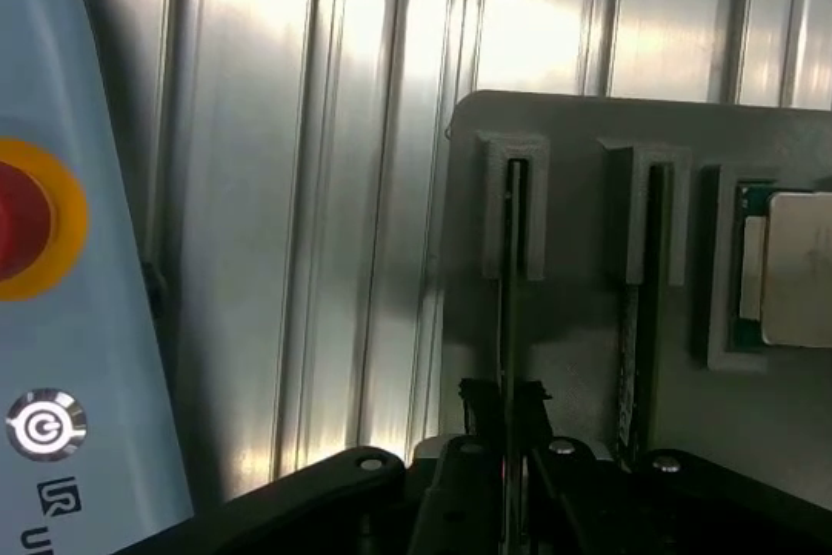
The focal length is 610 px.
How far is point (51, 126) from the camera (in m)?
0.140
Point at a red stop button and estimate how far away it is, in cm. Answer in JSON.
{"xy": [20, 217], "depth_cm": 12.6}
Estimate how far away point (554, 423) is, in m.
0.176
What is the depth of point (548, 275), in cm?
17.4
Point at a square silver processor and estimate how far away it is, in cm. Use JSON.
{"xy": [829, 249], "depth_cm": 16.5}
